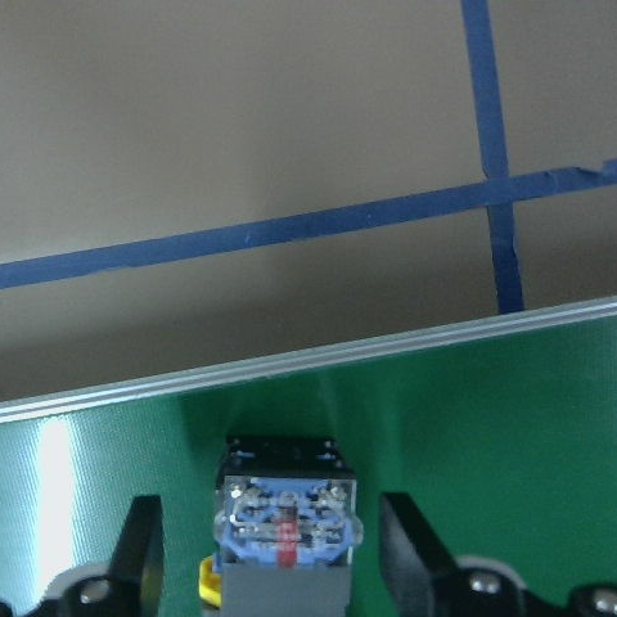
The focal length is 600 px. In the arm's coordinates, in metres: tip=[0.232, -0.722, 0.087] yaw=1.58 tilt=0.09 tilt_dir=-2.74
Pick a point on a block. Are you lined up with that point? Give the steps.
Block: at (287, 527)
Where the gripper would land: (268, 522)
Offset right in the image ~ 0.005 m
Offset up in the image ~ -0.001 m
Image right, in the arm's axes = (cos(yaw), sin(yaw)) = (cos(1.58), sin(1.58)) = (-0.009, 1.000)
Image up, in the arm's axes = (-sin(yaw), cos(yaw)) = (-1.000, -0.009)
Move = offset right * image right + offset up * image up = 0.005 * (-0.009, 1.000) + (-0.001) * (-1.000, -0.009) = (0.001, 0.005) m
New position = tip + move = (0.232, -0.722) + (0.001, 0.005) = (0.233, -0.717) m
Length of the move = sqrt(0.001**2 + 0.005**2) = 0.005 m
Lined up (within 0.02 m)? 0.005 < 0.02, so yes
